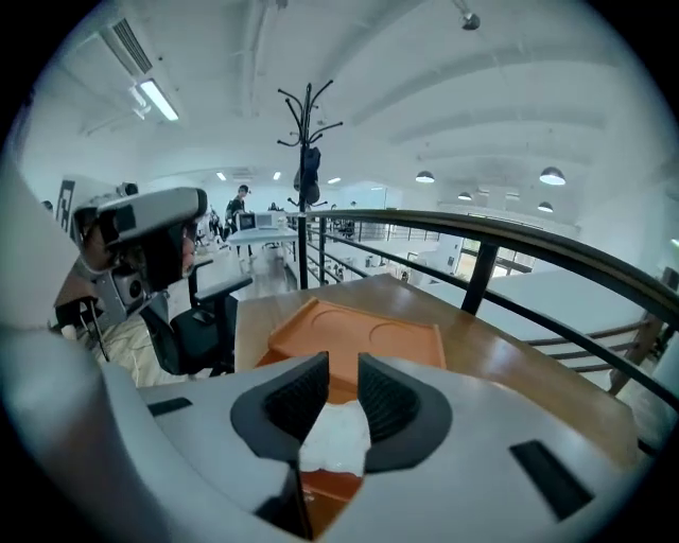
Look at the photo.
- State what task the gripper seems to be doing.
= The gripper seems to be handling a small white item over an orange tray.
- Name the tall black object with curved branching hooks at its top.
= A coat stand
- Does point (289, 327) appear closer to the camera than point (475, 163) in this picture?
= Yep
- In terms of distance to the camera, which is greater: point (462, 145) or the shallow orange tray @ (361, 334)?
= point (462, 145)
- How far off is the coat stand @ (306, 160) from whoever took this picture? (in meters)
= 0.723
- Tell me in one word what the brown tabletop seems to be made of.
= Wood
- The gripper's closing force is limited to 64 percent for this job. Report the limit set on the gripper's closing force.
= The gripper's closing force is limited to 64 percent.
